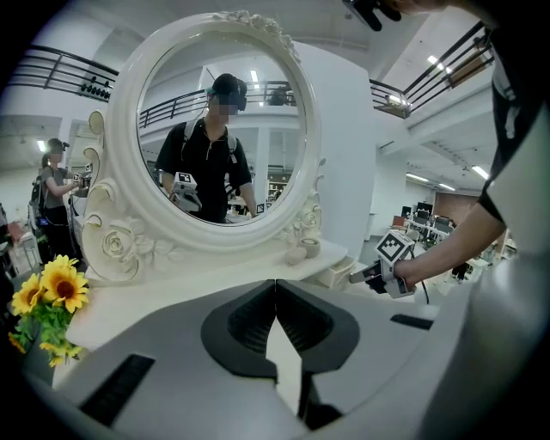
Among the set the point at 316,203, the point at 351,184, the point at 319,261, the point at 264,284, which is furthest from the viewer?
the point at 351,184

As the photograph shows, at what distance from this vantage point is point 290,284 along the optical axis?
95mm

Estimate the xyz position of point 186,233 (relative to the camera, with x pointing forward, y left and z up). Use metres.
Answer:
(0.215, 0.162, -0.028)

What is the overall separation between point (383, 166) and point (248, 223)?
165.47 inches

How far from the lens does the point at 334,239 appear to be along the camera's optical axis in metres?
0.728

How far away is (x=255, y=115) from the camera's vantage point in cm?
231.6

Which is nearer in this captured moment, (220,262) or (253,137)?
(220,262)

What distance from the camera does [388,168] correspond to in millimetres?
2778

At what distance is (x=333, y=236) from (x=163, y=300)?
785mm

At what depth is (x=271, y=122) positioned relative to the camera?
2354mm

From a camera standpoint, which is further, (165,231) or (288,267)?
(288,267)

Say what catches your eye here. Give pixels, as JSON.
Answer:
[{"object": "oval mirror", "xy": [224, 129]}]

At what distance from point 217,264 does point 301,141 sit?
0.451m

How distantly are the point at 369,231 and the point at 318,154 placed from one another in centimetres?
370.7

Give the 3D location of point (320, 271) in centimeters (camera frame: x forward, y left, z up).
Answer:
(36.1, -13.8, -16.1)

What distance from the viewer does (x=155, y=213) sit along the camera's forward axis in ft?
0.574

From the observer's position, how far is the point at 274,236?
362 mm

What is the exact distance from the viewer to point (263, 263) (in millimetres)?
329
